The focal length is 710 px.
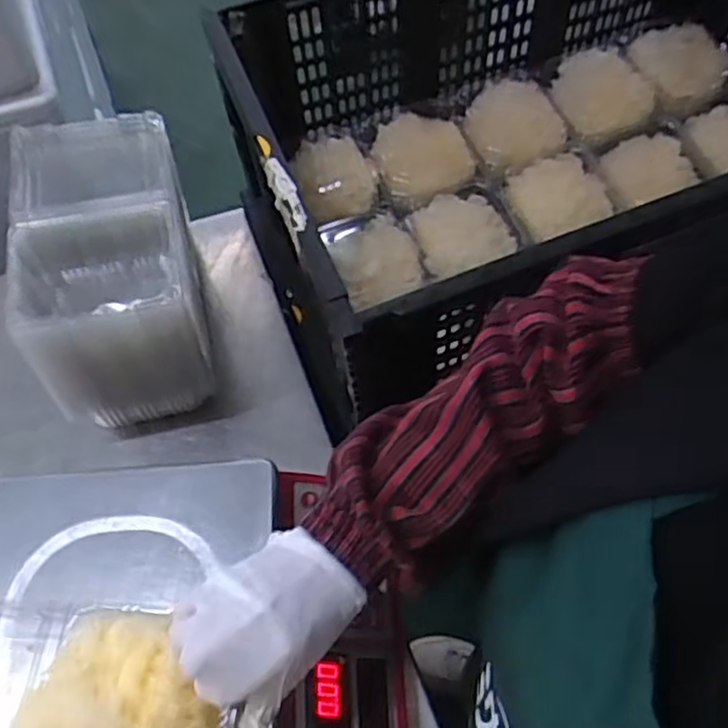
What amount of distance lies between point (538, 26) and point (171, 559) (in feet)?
2.384

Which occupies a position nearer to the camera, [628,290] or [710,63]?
[628,290]

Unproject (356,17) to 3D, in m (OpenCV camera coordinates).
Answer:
(-0.006, -0.349, 0.774)

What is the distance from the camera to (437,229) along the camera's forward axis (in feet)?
2.518

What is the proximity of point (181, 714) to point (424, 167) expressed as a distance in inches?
24.42

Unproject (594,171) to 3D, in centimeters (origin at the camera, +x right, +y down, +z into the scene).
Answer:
(25.0, -20.3, 79.1)

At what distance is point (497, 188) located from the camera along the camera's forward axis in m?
0.792

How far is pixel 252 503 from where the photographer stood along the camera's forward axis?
1.670 feet

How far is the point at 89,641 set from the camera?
1.335 ft

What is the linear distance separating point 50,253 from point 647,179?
1.958 feet

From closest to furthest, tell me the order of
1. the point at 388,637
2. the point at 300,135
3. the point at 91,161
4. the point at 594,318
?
the point at 594,318
the point at 388,637
the point at 91,161
the point at 300,135

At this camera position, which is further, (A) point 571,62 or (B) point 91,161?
(A) point 571,62

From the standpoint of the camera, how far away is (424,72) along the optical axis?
85.4 cm

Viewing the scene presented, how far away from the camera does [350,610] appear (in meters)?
0.407

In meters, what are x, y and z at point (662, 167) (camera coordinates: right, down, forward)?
(0.323, -0.208, 0.788)

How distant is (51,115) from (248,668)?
2.697 feet

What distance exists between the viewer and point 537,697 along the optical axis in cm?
28.6

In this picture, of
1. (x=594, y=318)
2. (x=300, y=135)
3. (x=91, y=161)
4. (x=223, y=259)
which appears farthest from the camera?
(x=300, y=135)

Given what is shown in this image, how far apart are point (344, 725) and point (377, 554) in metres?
0.152

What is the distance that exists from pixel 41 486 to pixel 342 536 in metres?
0.248

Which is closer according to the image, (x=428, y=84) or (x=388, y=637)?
(x=388, y=637)

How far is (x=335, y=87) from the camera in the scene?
82.7cm

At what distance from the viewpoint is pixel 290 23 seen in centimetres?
75.0
